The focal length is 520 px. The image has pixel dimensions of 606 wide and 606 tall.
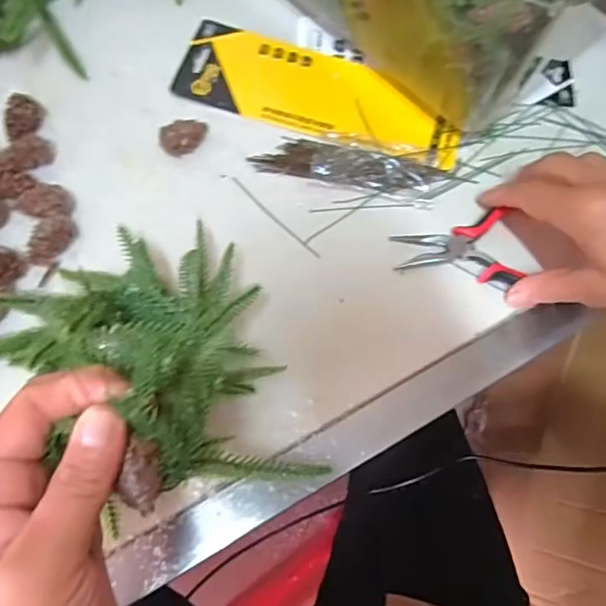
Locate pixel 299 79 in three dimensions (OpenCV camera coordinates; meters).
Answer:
(-0.003, -0.176, 0.408)

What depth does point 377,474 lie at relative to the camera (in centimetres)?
53.9

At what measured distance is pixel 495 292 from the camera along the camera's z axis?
0.351 m

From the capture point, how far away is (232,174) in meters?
0.377

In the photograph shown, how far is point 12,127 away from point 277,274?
218mm

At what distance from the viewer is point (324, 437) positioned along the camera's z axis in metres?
0.316

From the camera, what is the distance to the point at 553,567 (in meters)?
0.703

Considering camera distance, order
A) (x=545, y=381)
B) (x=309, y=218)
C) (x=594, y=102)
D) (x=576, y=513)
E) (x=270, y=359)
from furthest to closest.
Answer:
(x=545, y=381), (x=576, y=513), (x=594, y=102), (x=309, y=218), (x=270, y=359)

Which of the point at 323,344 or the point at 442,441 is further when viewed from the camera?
the point at 442,441

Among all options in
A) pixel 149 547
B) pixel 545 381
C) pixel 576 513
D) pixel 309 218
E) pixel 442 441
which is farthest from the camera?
pixel 545 381

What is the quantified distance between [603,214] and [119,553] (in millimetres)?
326

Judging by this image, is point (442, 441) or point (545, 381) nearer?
point (442, 441)

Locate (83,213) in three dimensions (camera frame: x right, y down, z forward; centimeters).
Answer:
(-15.3, -6.3, 36.3)

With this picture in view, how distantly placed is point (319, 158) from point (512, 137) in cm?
15.0

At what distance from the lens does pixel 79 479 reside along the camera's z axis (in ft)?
0.587

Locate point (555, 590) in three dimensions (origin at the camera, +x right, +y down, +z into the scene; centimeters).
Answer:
(33.3, 37.8, 68.5)

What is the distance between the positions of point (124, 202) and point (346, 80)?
0.195 metres

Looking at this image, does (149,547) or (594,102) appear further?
(594,102)

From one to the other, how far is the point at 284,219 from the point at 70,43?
228 millimetres

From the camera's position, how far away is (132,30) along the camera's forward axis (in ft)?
1.369

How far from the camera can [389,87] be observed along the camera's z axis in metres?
0.407

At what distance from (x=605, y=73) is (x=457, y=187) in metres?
0.165

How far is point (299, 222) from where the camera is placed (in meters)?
0.367
